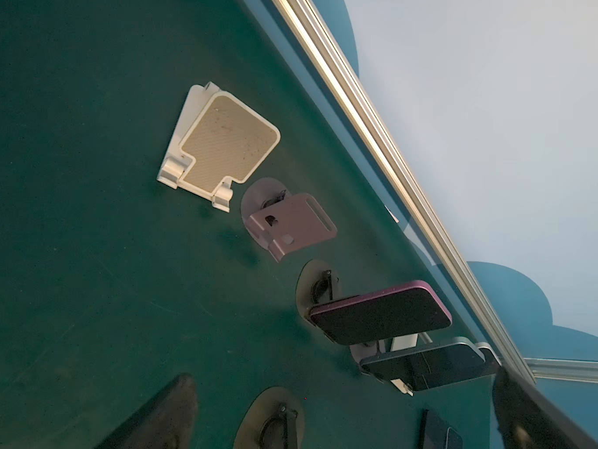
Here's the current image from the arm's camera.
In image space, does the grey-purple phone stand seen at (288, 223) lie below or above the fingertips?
above

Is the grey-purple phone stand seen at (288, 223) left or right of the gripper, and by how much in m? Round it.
left 0.05

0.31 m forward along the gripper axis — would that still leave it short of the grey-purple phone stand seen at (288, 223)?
no

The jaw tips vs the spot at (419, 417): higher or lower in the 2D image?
higher

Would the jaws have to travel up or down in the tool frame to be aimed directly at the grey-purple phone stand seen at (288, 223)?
down

